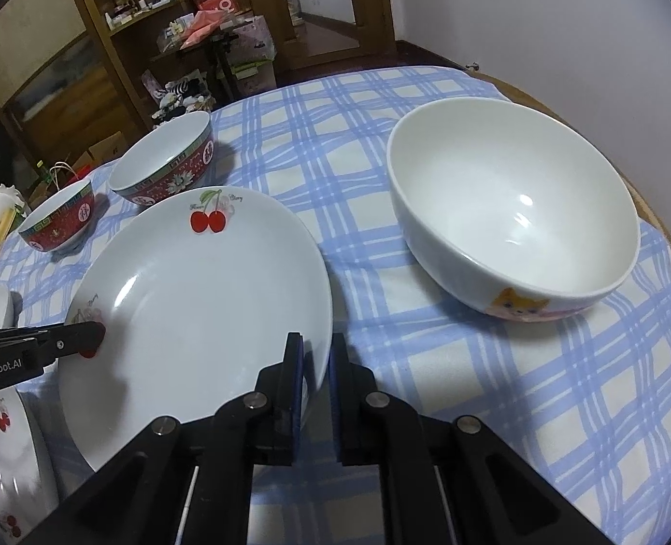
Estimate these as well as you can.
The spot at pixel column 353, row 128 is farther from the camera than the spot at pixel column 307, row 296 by 0.101 metres.
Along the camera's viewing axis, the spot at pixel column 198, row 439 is 0.065 metres out.
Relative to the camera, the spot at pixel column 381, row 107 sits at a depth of 0.256 metres.
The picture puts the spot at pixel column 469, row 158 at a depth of 0.159 metres.
